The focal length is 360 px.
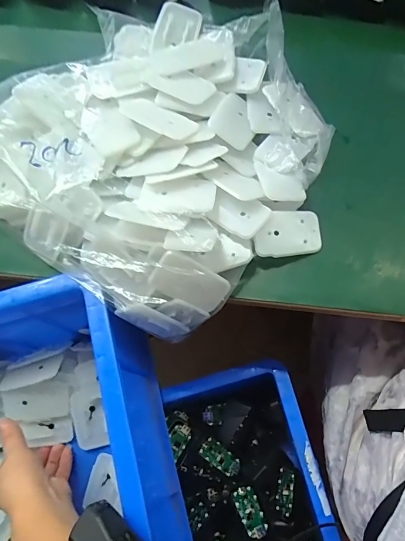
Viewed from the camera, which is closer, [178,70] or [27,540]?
[27,540]

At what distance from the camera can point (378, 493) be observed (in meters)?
0.31

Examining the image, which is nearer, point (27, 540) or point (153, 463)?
point (27, 540)

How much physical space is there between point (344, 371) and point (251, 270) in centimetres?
19.8

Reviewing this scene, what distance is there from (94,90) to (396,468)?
475 millimetres

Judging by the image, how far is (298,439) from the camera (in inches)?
16.04

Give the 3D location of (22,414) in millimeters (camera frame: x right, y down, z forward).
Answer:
(-201, 175, 446)

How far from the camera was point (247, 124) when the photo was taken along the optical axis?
0.41 metres

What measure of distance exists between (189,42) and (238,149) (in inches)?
5.19

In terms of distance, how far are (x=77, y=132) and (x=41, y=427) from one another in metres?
0.33

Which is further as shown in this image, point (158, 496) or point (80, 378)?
point (80, 378)

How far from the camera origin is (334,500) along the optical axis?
372 mm

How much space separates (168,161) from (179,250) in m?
0.10

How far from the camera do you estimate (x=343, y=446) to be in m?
0.38

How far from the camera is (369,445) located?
1.140ft

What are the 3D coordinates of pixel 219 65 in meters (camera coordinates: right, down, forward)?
(0.027, -0.202, 0.428)

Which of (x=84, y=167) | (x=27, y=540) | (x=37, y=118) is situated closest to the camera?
(x=27, y=540)

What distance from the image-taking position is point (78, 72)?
440mm

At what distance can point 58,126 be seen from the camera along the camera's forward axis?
16.57 inches

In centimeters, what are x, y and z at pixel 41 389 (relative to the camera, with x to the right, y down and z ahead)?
(-18.0, 14.7, 45.1)

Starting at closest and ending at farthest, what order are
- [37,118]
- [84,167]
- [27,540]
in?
[27,540] < [84,167] < [37,118]

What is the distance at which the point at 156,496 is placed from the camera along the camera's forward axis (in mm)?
379

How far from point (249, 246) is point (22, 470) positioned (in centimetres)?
29.2
